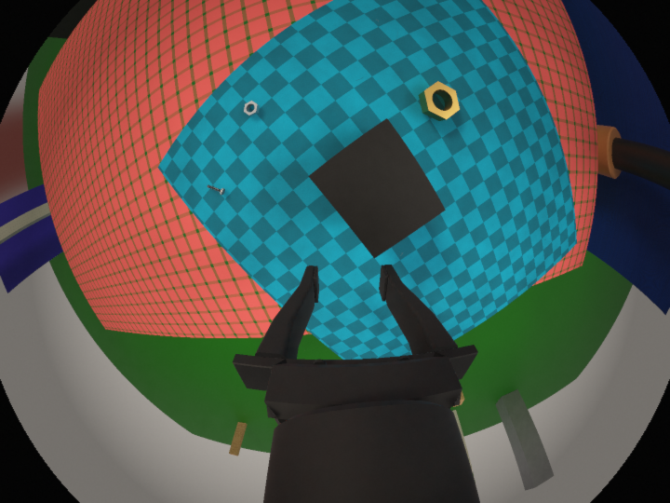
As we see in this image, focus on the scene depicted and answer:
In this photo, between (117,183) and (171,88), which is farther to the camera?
(117,183)

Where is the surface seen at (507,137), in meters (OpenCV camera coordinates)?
(0.187, -0.124, 0.168)

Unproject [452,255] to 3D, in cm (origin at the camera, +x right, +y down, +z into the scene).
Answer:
(13.5, 0.5, 23.1)

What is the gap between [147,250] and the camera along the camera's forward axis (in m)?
0.246

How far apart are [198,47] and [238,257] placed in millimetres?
255

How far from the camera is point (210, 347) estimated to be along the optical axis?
146.2 centimetres

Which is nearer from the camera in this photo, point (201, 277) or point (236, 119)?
point (236, 119)

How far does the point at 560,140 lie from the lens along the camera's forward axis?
15.6cm

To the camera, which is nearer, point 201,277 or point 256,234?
point 256,234

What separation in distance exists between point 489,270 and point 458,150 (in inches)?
6.17

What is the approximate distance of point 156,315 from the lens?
0.998 ft

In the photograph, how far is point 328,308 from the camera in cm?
26.8

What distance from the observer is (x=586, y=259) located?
1.010 metres

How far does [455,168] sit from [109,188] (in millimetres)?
464

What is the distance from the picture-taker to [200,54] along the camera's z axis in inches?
5.55

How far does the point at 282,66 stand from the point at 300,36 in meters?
0.037

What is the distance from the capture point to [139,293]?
0.286 meters
